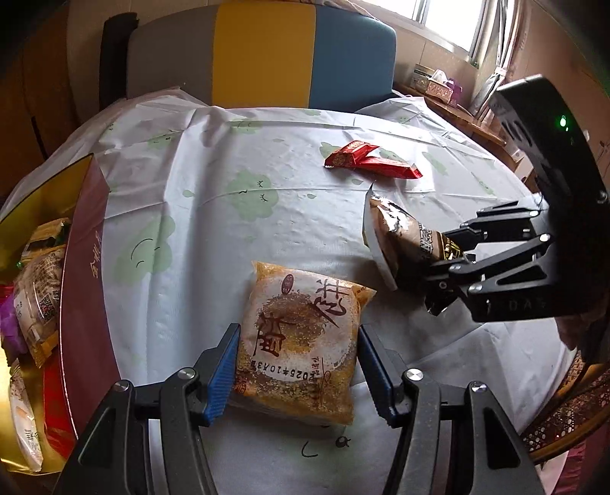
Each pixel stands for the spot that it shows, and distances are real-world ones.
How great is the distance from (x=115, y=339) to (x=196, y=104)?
0.55m

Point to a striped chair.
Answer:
(263, 53)

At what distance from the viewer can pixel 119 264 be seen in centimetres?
13.8

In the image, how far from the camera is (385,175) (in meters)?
0.25

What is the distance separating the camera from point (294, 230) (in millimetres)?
176

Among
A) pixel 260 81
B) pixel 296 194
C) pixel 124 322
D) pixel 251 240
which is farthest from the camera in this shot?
pixel 260 81

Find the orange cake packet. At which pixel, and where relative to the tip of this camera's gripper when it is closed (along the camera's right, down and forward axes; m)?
(301, 343), offset (0.001, 0.001, -0.026)

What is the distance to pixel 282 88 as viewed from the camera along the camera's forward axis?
703 mm

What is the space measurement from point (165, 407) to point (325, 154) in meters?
0.28

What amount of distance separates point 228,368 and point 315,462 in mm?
69

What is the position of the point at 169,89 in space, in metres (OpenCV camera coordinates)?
(-0.440, -0.598, 0.531)

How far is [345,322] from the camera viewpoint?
0.11m

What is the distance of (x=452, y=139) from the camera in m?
0.53

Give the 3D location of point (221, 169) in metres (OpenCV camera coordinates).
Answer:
(-0.080, -0.099, 0.216)

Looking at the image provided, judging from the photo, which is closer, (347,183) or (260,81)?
(347,183)

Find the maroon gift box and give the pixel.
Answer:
(80, 267)

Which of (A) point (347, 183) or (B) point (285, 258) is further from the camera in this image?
(A) point (347, 183)

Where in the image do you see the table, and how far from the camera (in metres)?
[214, 183], 0.203 metres

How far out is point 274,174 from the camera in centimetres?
21.8

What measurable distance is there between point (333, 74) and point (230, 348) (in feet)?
3.27

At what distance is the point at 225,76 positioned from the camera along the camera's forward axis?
0.62 m
